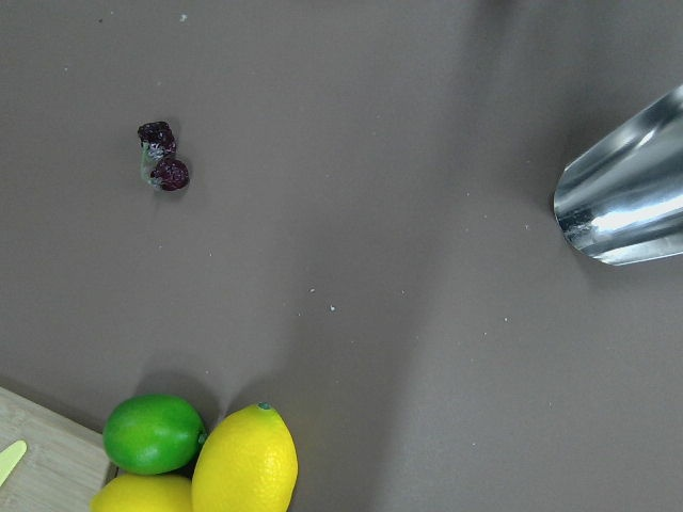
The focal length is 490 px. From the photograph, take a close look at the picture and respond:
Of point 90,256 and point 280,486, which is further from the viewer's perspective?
point 90,256

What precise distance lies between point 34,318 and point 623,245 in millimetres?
435

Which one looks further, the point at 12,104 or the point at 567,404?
the point at 12,104

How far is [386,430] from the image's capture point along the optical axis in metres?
0.342

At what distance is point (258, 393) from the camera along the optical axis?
36.0 cm

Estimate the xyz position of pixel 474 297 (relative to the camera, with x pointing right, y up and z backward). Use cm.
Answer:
(8.8, -2.9, -33.1)

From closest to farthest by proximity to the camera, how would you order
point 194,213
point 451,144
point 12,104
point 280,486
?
point 280,486
point 451,144
point 194,213
point 12,104

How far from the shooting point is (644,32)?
1.024 feet

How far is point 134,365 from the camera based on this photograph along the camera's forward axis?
0.379 meters

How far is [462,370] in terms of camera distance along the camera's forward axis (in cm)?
33.2

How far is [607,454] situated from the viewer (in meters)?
0.315

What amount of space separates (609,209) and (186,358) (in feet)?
1.012

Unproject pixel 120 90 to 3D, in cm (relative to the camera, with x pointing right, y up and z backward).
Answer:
(-17.3, 12.7, -38.2)

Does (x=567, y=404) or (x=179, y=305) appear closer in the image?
(x=567, y=404)

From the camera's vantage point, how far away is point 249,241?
361mm

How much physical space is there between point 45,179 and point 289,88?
0.213 metres

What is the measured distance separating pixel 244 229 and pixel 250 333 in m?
0.076

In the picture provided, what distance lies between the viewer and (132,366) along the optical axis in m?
0.379

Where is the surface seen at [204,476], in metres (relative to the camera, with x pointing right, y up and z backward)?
(-0.088, -0.140, -0.312)

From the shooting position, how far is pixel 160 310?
37.5cm

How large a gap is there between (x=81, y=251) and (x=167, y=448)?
17.0cm

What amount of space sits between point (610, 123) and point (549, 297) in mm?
118

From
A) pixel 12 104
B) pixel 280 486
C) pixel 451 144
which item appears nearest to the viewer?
pixel 280 486
